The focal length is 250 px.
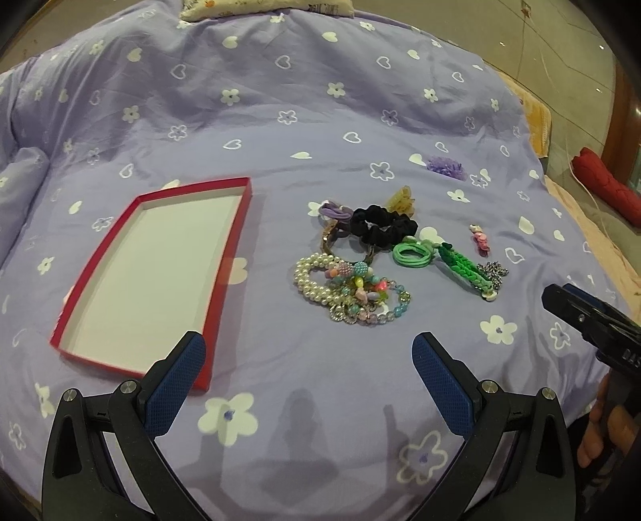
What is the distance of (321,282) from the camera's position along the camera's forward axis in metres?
0.241

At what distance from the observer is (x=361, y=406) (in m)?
0.150

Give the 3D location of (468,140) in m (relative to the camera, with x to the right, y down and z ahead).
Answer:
(0.433, -0.336, 0.507)

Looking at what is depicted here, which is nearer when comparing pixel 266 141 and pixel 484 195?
pixel 484 195

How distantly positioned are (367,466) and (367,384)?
63 mm

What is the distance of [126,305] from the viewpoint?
0.220 meters

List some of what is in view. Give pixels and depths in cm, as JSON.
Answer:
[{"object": "empty red tray", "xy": [224, 257], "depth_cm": 23.3}]

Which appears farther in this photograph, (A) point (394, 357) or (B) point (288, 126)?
(B) point (288, 126)

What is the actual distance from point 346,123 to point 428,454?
22.95 inches

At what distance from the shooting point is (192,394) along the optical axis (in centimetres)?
15.5

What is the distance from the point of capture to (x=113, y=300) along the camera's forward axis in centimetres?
22.4

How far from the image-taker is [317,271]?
25.1 centimetres

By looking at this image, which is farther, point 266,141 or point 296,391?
point 266,141

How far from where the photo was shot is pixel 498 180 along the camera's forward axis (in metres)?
0.500

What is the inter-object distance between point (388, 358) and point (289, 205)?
0.234 meters

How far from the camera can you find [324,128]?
47.9 cm

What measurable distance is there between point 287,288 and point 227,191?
20.5cm

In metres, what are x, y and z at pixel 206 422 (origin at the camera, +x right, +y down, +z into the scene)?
(-0.070, 0.108, 0.133)
